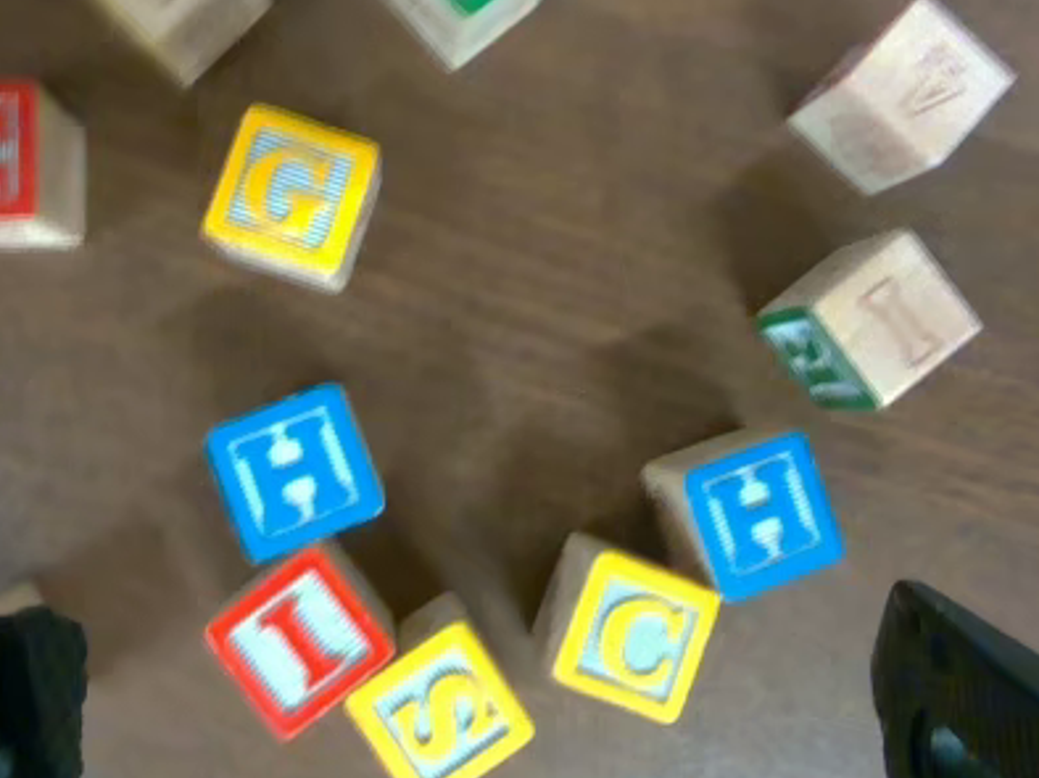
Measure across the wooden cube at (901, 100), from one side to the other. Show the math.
Physical size: about 3.3 cm
Edges: (853, 51), (951, 150)
Apparent size = sqrt((951 - 853)^2 + (150 - 51)^2) = 139 px
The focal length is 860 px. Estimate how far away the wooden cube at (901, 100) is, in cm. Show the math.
Depth = focal length * physical size / apparent size = 860 * 3.3 / 139 = 20.4 cm
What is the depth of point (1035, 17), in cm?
24.1
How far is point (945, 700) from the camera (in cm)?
8.0
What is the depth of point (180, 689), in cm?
20.8
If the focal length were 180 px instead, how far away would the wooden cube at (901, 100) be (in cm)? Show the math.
Depth = focal length * physical size / apparent size = 180 * 3.3 / 139 = 4.3 cm
